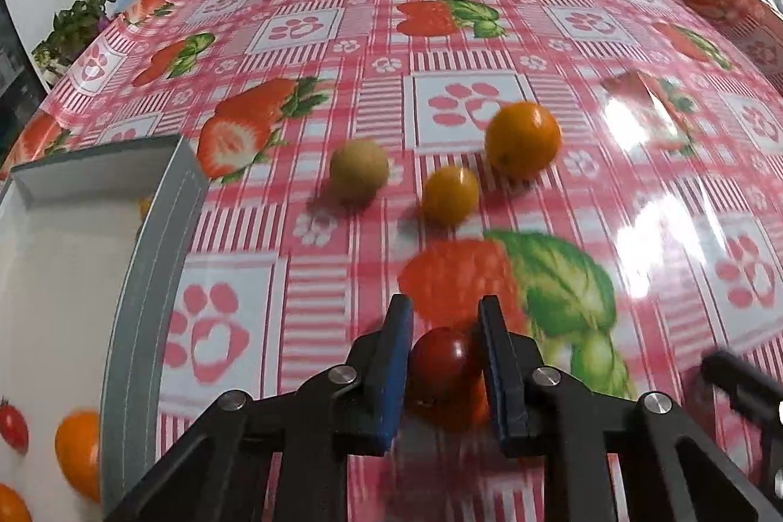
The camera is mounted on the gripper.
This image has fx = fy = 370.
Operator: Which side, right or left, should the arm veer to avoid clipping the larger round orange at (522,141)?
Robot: left
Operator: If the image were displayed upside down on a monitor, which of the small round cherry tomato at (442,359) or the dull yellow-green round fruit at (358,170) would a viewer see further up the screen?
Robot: the small round cherry tomato
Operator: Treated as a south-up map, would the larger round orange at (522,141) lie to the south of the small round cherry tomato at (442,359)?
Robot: yes
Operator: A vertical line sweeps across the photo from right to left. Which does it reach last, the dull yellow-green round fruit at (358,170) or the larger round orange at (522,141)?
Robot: the dull yellow-green round fruit
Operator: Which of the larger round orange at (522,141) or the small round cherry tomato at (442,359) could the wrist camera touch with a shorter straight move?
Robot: the small round cherry tomato
